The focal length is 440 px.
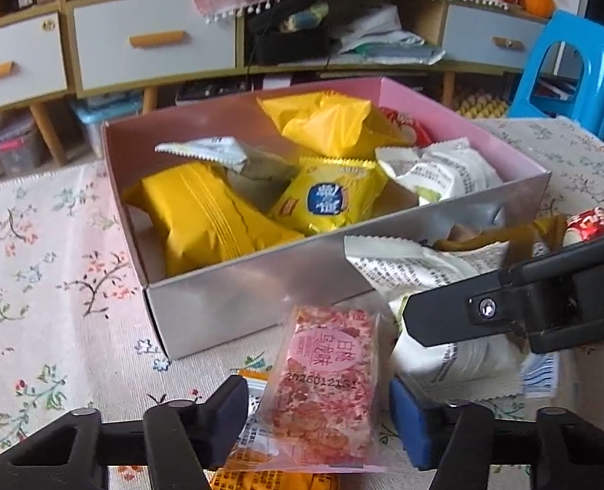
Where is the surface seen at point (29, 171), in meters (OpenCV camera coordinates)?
(-0.699, -0.199, 0.972)

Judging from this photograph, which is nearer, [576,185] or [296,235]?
[296,235]

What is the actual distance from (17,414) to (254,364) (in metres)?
0.116

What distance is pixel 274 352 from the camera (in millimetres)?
198

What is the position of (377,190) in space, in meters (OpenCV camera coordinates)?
(0.047, -0.034, 0.271)

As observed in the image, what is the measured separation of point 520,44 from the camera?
1122 millimetres

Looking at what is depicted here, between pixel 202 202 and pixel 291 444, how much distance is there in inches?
5.04

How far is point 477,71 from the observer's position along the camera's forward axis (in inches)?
45.20

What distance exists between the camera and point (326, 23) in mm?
1013

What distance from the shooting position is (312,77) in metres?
1.056

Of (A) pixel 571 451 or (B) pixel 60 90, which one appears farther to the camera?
(B) pixel 60 90

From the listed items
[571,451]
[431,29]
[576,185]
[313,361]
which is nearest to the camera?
[571,451]

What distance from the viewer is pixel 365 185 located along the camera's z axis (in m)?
0.262

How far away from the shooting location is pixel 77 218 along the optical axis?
27.5 cm

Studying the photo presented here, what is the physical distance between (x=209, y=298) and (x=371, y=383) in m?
0.075

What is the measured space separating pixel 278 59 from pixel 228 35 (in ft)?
0.445

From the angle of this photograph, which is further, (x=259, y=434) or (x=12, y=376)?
(x=12, y=376)

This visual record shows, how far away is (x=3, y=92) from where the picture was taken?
788mm

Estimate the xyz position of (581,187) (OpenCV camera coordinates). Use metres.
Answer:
(0.257, -0.058, 0.348)

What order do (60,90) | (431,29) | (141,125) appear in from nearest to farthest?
(141,125)
(60,90)
(431,29)

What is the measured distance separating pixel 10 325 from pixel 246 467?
0.163 m

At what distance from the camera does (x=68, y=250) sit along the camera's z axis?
250mm

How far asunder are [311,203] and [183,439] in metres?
0.179
